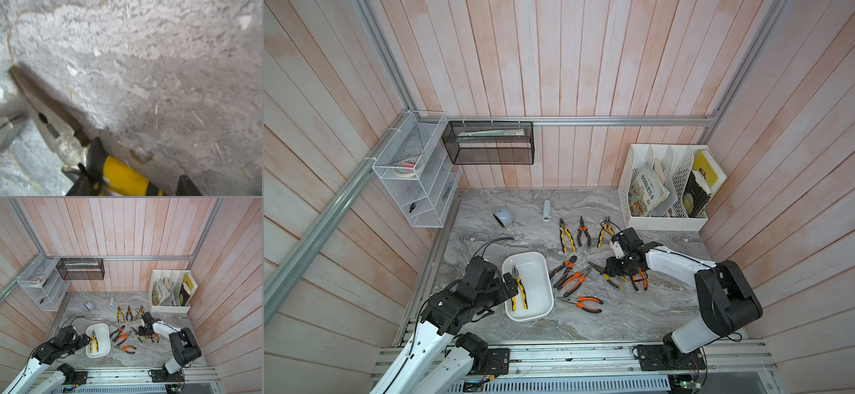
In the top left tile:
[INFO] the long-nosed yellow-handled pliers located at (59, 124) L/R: left
